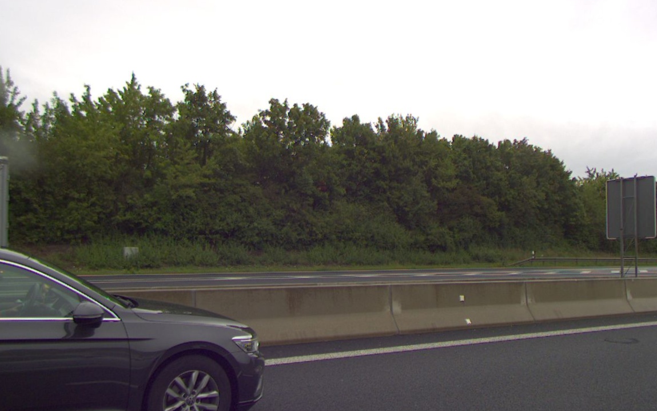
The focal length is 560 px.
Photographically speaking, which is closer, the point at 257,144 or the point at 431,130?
the point at 257,144

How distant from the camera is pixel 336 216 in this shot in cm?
4370

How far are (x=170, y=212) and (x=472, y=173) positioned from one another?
3223 centimetres

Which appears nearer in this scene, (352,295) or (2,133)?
(352,295)

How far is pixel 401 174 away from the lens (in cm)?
5084

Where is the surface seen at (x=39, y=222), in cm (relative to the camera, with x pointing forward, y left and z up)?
(1711, 911, -49)

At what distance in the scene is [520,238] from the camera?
5858cm

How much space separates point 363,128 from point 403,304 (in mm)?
41146

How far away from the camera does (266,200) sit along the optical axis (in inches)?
1586

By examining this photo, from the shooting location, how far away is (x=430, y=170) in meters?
55.2

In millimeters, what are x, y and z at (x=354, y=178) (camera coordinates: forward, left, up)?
(48978, -2204, 2176)

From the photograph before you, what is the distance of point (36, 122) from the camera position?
2953cm

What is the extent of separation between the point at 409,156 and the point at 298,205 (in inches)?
714

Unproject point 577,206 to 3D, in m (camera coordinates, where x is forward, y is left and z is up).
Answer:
(66.61, -28.25, -0.26)

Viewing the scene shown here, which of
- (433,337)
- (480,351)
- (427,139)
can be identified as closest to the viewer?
(480,351)

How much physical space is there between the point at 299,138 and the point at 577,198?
38.6 metres

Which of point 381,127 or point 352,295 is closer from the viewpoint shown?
point 352,295

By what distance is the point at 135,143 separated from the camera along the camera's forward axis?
118 ft

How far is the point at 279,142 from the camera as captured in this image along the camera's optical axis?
47.9 metres

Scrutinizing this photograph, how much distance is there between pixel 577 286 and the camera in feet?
41.2

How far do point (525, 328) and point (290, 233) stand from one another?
2953 centimetres

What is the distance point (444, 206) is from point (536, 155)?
1335 centimetres

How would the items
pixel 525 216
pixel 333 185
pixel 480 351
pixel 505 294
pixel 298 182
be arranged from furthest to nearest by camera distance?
pixel 525 216 → pixel 333 185 → pixel 298 182 → pixel 505 294 → pixel 480 351
